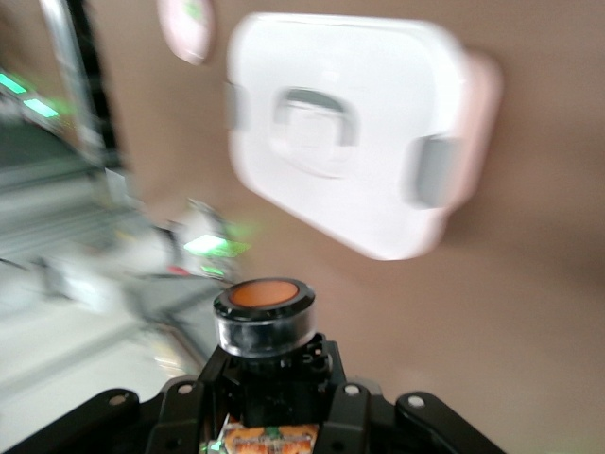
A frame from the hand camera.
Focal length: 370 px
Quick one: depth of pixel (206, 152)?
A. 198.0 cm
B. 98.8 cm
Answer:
B
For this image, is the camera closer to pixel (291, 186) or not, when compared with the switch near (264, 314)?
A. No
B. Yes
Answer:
A
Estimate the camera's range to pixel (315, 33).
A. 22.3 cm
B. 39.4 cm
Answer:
B
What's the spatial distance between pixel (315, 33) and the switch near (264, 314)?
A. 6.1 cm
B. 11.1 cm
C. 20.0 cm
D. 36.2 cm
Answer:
D
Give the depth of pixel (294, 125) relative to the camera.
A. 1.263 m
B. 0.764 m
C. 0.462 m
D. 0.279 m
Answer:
C
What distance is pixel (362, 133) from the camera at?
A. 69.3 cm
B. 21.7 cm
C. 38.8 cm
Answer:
C
